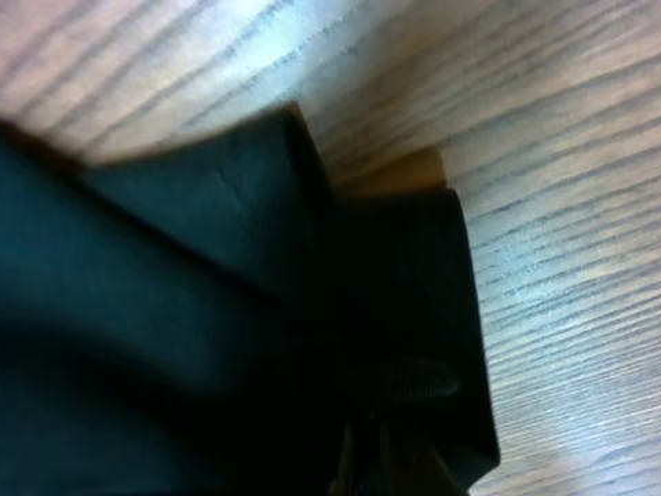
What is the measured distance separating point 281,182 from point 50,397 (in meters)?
0.132

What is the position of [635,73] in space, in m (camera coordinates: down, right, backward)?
(-0.047, 0.082, -0.113)

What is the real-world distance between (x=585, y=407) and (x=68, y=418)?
0.209m

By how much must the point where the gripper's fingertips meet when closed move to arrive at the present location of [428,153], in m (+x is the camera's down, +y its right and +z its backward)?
(-0.063, 0.022, -0.037)

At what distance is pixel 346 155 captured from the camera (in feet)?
0.443

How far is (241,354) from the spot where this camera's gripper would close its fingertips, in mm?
81

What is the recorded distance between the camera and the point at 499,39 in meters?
0.114

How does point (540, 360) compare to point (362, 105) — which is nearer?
point (362, 105)

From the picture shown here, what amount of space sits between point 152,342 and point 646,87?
0.177 meters

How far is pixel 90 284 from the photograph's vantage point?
0.519 ft

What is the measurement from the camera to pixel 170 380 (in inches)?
6.89

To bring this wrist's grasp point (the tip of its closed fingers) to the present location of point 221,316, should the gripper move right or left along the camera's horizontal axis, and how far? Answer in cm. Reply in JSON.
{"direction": "left", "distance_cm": 4.5}

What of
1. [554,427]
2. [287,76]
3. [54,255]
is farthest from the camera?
[554,427]

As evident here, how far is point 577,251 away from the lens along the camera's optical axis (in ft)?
0.463

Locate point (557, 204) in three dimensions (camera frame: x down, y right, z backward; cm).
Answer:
(-1.4, 7.1, -13.4)

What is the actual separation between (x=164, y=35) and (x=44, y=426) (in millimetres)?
159

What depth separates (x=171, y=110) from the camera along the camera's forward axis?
13.5 centimetres

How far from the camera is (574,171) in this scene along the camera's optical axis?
12.8 cm

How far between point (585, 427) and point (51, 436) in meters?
0.221

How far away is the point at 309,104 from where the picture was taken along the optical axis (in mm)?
129

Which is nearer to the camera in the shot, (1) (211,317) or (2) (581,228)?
(2) (581,228)

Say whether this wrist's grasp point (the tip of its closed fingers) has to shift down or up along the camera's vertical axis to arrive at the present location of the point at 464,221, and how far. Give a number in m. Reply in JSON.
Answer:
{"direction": "up", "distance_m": 0.043}

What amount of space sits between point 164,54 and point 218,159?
0.031 metres

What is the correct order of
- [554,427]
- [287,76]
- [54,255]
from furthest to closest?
[554,427] → [54,255] → [287,76]

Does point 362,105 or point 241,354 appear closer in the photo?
point 362,105

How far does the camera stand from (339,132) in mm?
132

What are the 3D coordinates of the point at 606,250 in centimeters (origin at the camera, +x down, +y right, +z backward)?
(0.1, 9.1, -14.0)
